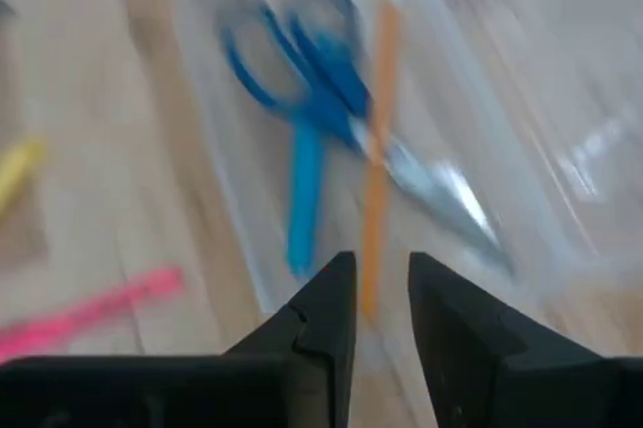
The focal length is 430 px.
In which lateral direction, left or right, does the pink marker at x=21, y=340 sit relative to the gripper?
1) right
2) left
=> 2
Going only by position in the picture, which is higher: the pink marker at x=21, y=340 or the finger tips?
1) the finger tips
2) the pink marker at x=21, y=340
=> 1
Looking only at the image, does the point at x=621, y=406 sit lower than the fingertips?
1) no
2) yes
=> 2
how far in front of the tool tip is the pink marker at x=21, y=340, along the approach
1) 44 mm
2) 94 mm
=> 2
